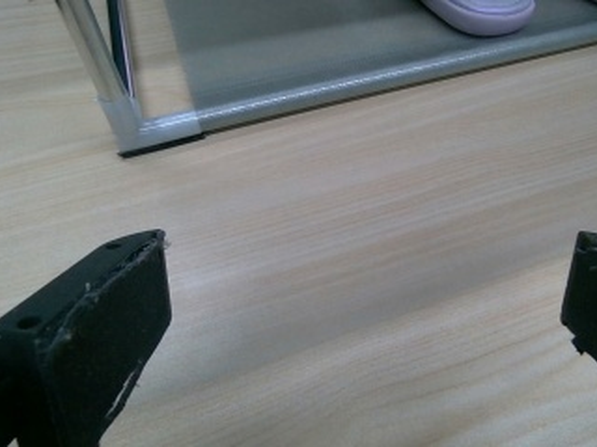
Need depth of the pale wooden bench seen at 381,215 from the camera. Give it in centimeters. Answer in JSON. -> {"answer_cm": 16.0}
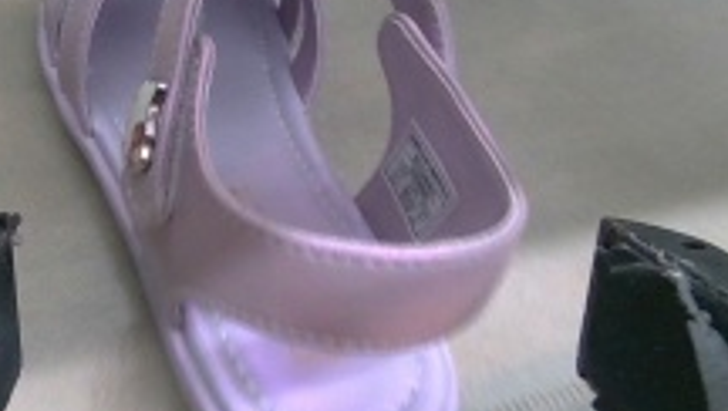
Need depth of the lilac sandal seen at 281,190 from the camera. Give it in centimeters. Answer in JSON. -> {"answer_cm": 16.8}
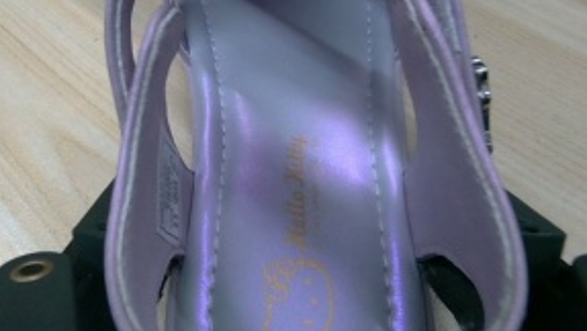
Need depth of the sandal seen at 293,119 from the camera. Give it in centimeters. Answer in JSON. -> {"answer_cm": 9.7}
